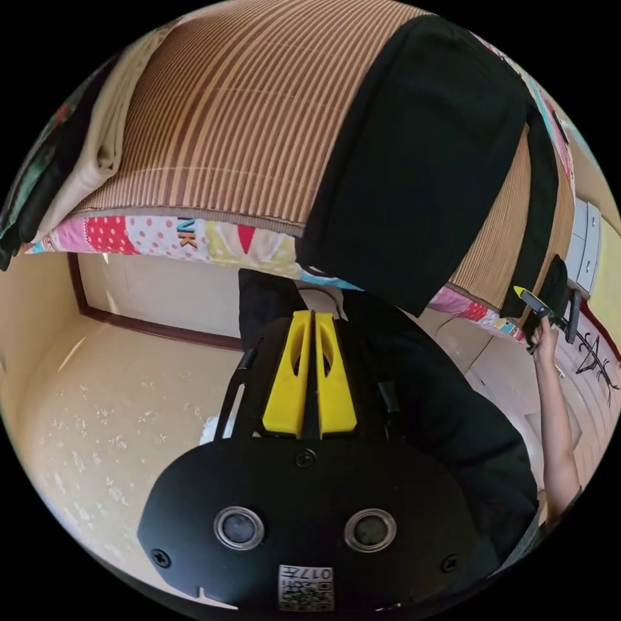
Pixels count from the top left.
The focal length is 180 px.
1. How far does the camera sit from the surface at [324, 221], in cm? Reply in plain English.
The surface at [324, 221] is at a depth of 19.9 cm.
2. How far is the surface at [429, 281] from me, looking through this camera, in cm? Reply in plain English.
Along the camera's viewing axis, the surface at [429, 281] is 24.0 cm out.
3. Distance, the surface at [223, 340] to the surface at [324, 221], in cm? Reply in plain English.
The distance separating the surface at [223, 340] and the surface at [324, 221] is roughly 111.7 cm.
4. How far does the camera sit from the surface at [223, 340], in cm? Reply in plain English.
The surface at [223, 340] sits 110.0 cm from the camera.
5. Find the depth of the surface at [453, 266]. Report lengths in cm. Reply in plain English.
The surface at [453, 266] has a depth from the camera of 22.9 cm.
